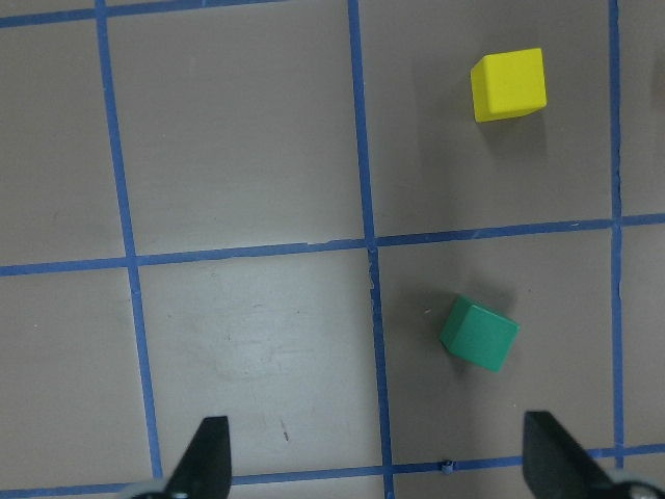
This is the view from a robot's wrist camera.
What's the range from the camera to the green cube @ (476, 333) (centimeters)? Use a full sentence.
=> Measured from the camera, the green cube @ (476, 333) is 43.7 cm away.
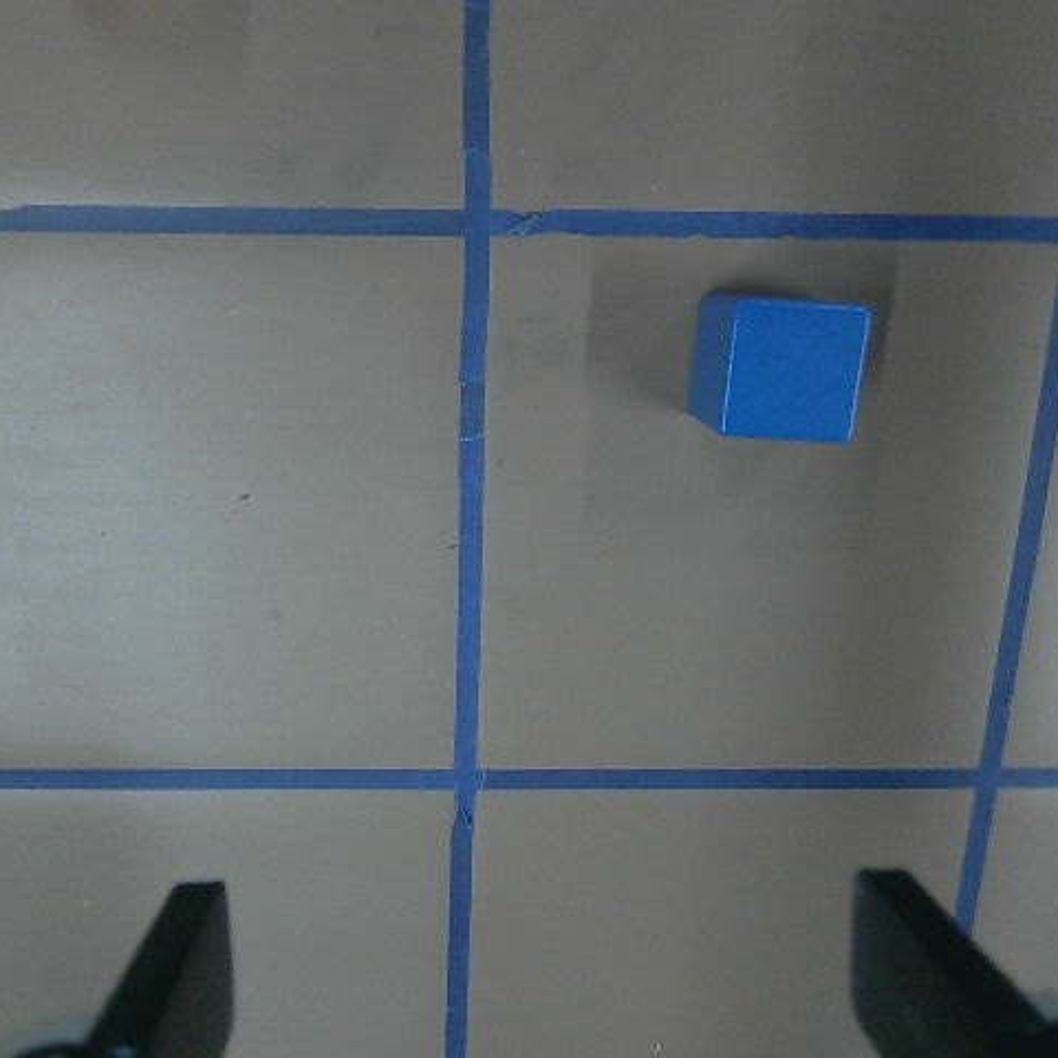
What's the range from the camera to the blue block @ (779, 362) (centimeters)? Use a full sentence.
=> Measured from the camera, the blue block @ (779, 362) is 36.7 cm away.
